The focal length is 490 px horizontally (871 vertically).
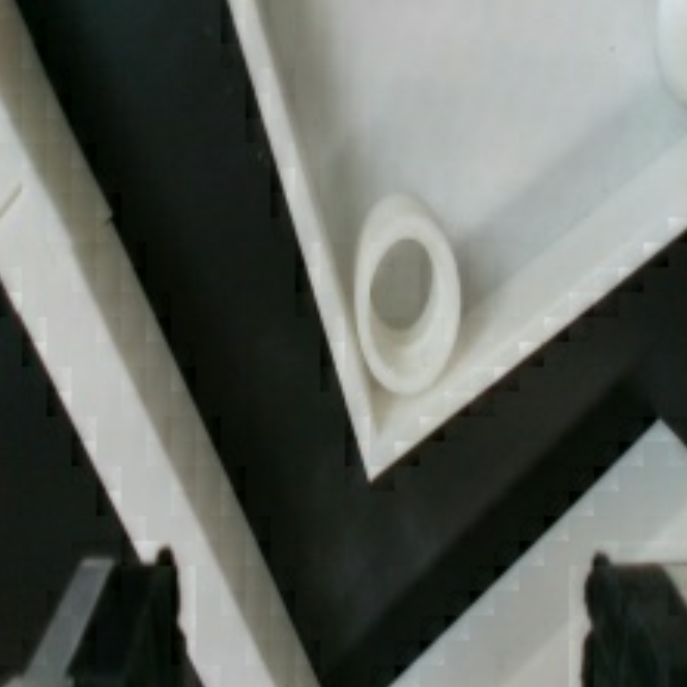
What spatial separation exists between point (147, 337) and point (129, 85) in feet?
0.154

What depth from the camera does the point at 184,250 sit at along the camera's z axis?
6.80 inches

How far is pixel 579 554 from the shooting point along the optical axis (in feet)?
0.583

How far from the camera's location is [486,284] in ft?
0.573

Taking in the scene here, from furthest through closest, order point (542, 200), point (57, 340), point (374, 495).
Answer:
1. point (374, 495)
2. point (542, 200)
3. point (57, 340)

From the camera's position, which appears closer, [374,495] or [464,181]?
[464,181]

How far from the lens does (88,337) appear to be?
0.149 meters

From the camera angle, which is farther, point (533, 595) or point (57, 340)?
point (533, 595)

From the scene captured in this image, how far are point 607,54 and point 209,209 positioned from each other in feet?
0.450

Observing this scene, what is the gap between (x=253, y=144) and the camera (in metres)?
0.167

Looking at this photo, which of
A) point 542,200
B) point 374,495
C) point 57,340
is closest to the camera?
point 57,340

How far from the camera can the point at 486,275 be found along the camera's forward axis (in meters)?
0.174

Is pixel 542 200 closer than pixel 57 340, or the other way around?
pixel 57 340

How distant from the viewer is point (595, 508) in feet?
0.612

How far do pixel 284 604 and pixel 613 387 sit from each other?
0.138 metres

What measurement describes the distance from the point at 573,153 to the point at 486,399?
5.8 centimetres

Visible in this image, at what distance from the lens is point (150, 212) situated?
0.558 ft

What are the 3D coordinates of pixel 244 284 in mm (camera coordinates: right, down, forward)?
(-36, -12, 176)

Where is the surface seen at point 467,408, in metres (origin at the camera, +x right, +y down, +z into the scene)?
(0.048, 0.014, 0.187)

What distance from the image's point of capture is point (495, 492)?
0.637ft

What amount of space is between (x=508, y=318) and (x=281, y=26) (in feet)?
0.295

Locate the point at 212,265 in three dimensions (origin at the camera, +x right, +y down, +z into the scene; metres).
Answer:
(-0.046, -0.015, 0.174)

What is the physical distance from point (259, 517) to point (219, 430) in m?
0.025
